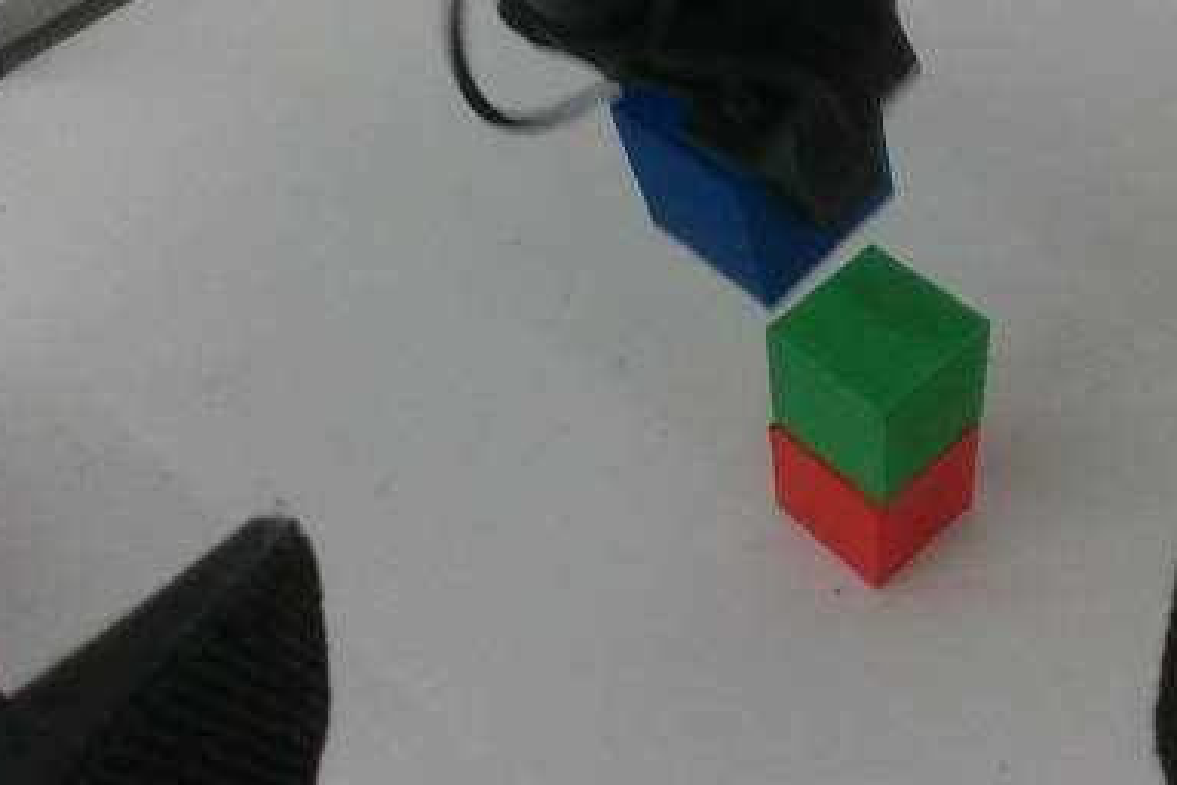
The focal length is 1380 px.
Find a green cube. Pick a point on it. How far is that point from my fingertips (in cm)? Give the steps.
Where the fingertips would meet: pixel (746, 624), depth ≈ 11.9 cm
Green cube: pixel (875, 344), depth ≈ 42.7 cm
Forward = object depth - fingertip depth = 42.7 - 11.9 = 30.8 cm
Right of the fingertips ≈ 5.7 cm
Down from the fingertips ≈ -0.4 cm
Total distance = √(forward² + right² + down²) = √(30.8² + 5.7² + (-0.4)²) = 31.3 cm
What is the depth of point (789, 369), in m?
0.44
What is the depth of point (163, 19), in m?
0.74
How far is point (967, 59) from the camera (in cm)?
65.7
